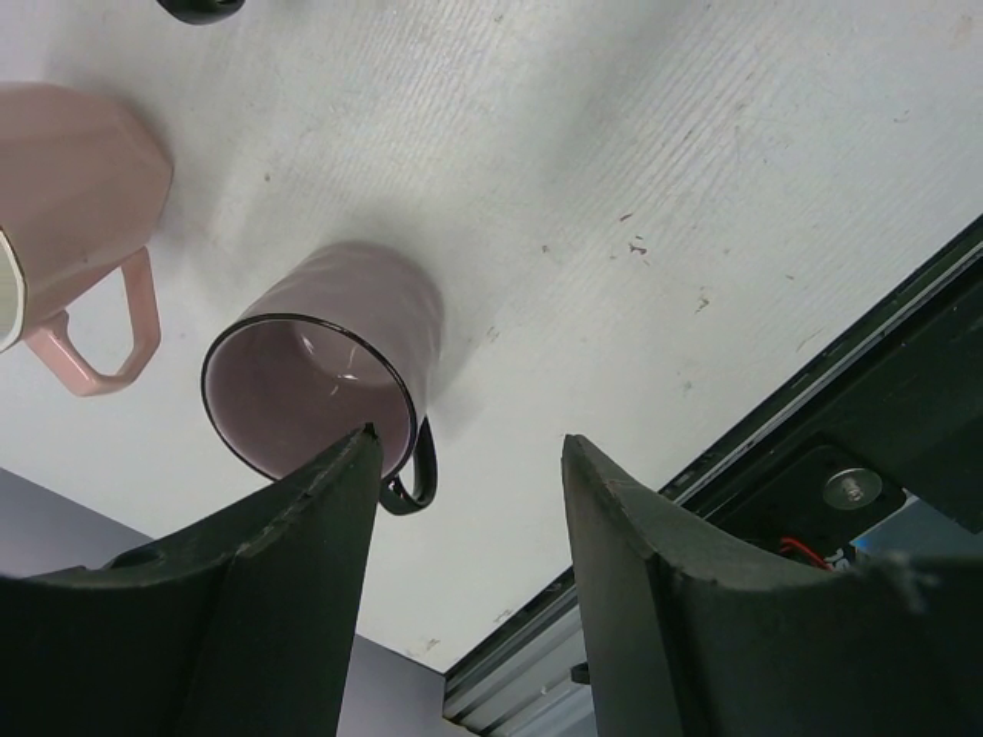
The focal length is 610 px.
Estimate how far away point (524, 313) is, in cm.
30.2
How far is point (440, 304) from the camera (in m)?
0.304
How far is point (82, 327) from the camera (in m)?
0.336
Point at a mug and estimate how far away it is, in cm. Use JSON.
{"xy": [83, 169], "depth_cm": 22.2}
